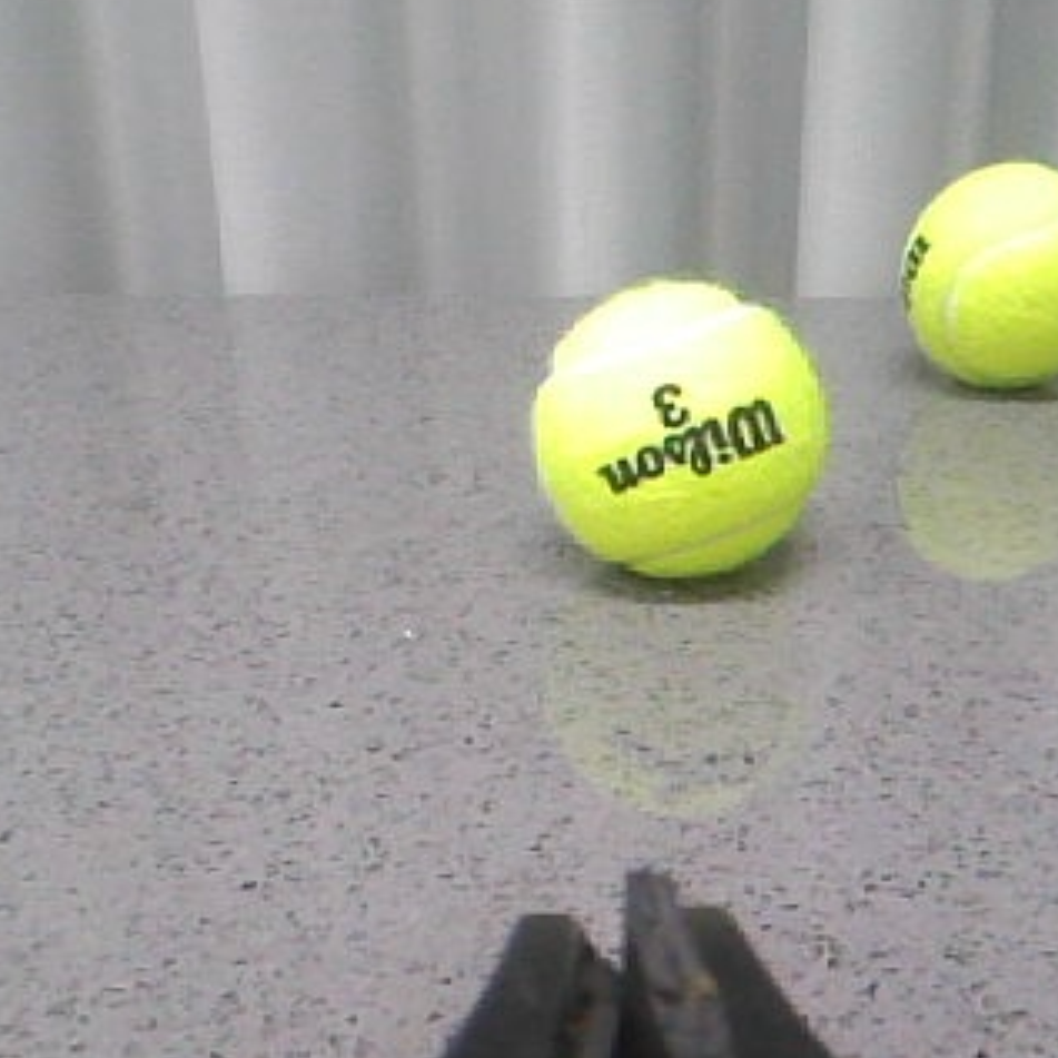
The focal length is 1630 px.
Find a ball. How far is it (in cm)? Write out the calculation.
Location: (682, 402)
Opposite edges: (679, 282), (679, 575)
Apparent size = 575 − 282 = 293 px
Actual size ≈ 6.5 cm
Depth = focal length × actual size ÷ apparent size = 1630 × 6.5 ÷ 293 = 36.2 cm
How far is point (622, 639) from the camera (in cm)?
35.4
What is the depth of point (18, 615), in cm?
37.0
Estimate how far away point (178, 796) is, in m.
0.296
